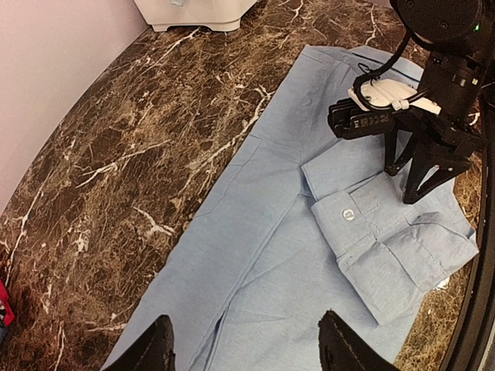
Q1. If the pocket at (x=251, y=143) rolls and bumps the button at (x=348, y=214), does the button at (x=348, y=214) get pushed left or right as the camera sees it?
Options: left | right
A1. right

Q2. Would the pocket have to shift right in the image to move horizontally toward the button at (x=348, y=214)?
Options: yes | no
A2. yes

